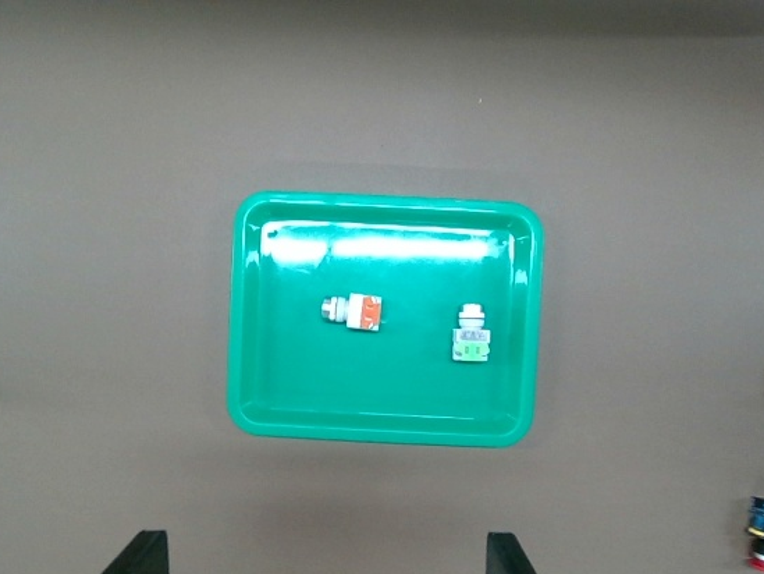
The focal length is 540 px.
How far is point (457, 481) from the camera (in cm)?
61.5
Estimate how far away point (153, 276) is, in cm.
61.0
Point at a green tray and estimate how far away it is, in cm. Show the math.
Location: (387, 209)
Endpoints: (230, 311), (538, 327)
Apparent size = √((538 - 230)² + (327 - 311)²) = 308 px
Real size ≈ 33.4 cm
Distance = focal length · real size / apparent size = 540 · 33.4 / 308 = 58.6 cm
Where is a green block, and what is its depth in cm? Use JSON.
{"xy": [471, 336], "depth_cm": 58.0}
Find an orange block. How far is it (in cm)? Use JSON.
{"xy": [355, 309], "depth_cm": 58.8}
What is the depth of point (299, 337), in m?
0.61
